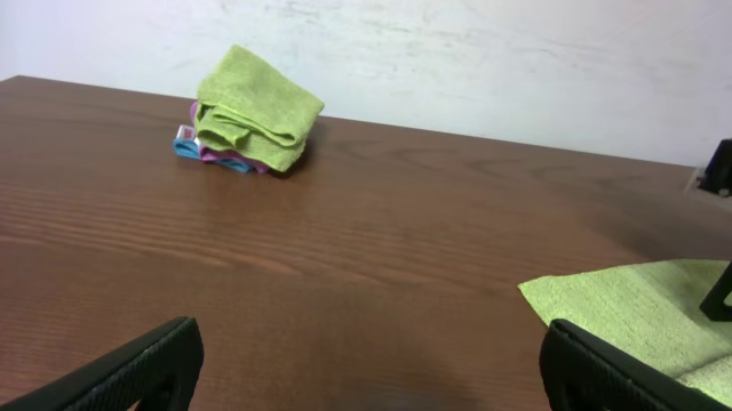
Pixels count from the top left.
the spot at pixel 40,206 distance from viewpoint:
0.348 m
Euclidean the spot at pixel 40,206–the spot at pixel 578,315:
0.506 m
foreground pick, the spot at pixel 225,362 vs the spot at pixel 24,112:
The spot at pixel 225,362
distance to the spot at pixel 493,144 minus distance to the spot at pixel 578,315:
0.279 m
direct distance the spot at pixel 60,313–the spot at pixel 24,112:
0.386 m
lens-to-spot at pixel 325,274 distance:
0.328 m
